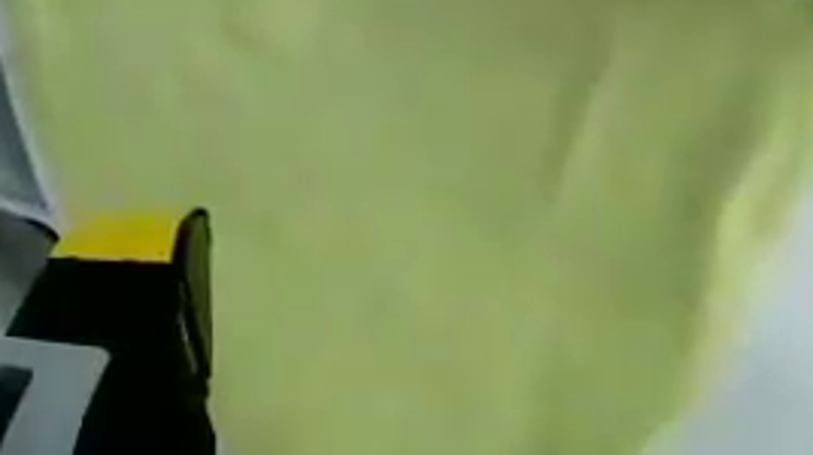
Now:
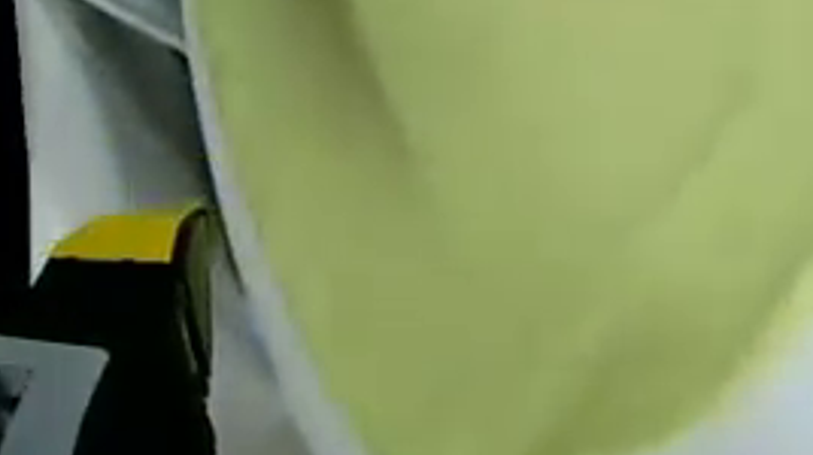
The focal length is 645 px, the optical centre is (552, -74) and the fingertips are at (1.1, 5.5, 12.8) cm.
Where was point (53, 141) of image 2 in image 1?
out of view
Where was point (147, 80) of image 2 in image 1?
[13, 256]
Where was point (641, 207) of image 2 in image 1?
[529, 217]
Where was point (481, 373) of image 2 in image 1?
[429, 430]
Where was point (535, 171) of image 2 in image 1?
[409, 215]
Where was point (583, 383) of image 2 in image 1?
[540, 405]
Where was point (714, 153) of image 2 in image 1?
[581, 139]
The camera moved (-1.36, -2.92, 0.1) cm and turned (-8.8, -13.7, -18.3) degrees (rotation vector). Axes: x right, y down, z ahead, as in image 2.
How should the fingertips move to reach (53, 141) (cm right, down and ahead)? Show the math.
In image 1: out of view, so can't triangulate
Depth by eye ≈ 17.2 cm
Right of the camera ≈ -18.1 cm
Down from the camera ≈ 7.8 cm
From the fingertips = (right, down, depth) − fingertips = (-18.1, 7.8, 17.2) − (1.1, 5.5, 12.8) = (-19.2, 2.3, 4.4) cm
If I closed now, would that point be between the fingertips? no
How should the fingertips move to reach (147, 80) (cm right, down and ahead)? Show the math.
In image 1: (13, 256)
Lens distortion: too large to triangulate
Depth by eye ≈ 24.5 cm
Right of the camera ≈ -18.4 cm
Down from the camera ≈ 7.0 cm
From the fingertips = (right, down, depth) − fingertips = (-18.4, 7.0, 24.5) − (1.1, 5.5, 12.8) = (-19.5, 1.5, 11.7) cm
If I closed now, would that point be between the fingertips? no
